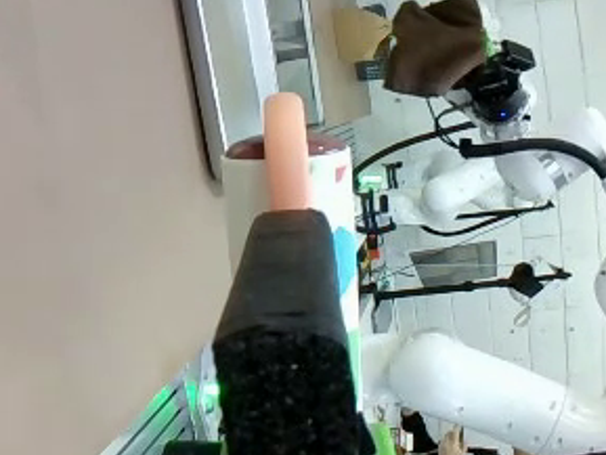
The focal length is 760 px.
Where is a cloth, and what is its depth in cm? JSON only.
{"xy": [441, 34], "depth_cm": 88.8}
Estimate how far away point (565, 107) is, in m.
3.832
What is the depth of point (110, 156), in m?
0.606
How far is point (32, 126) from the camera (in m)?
0.493
